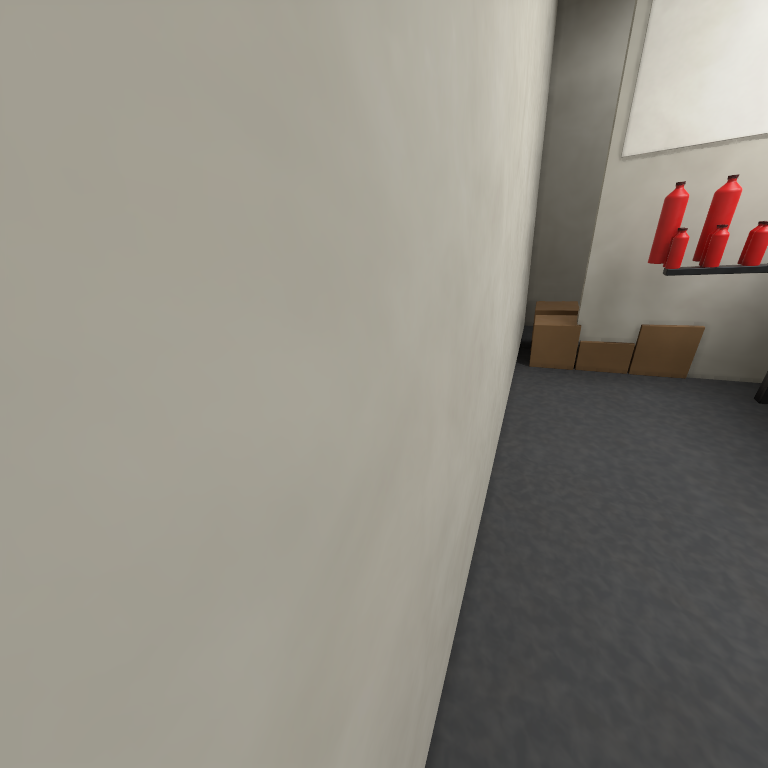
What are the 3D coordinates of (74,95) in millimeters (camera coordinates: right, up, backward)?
(-99, 92, -98)

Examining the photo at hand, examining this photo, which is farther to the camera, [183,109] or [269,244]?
[269,244]

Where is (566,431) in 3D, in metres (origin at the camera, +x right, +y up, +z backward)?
(1.196, -0.311, -2.012)

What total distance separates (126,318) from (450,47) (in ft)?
1.756

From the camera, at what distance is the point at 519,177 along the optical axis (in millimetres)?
1368

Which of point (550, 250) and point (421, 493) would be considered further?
point (550, 250)

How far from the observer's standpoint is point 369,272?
10.93 inches

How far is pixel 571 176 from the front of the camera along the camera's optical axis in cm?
308.8

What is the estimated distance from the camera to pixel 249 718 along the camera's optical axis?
20.2 cm

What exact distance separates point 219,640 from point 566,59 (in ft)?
14.272

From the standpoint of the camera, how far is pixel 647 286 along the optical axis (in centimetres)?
228.2

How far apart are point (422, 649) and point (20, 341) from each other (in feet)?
2.700

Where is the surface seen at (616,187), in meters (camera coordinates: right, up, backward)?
(1.600, 1.352, -2.112)

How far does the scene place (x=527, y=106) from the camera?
134.0 cm

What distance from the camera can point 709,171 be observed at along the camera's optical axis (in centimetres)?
190.4

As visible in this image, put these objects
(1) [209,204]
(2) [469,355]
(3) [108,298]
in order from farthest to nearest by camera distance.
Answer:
(2) [469,355]
(1) [209,204]
(3) [108,298]

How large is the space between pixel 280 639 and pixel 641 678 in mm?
1346

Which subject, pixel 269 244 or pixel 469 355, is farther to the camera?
pixel 469 355

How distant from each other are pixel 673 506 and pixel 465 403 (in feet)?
4.726

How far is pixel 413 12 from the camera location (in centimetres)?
29.8

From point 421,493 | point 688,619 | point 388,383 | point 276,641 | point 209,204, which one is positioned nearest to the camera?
point 209,204

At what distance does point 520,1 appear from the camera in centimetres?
86.2

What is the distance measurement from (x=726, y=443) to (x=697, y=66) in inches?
84.70
